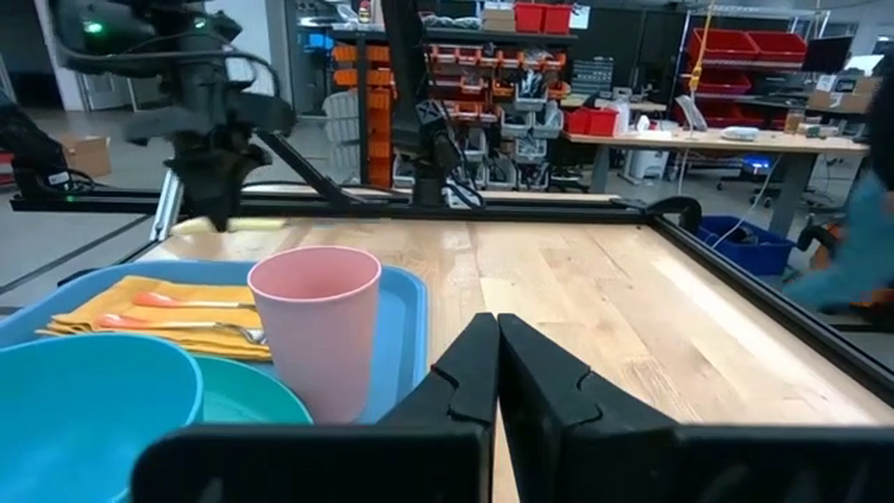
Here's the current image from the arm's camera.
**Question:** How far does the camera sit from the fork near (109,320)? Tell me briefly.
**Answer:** Looks like 36.8 cm.

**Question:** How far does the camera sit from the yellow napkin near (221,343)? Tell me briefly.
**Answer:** Looks like 36.0 cm.

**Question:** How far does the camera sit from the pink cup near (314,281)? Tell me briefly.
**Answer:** Looks like 30.7 cm.

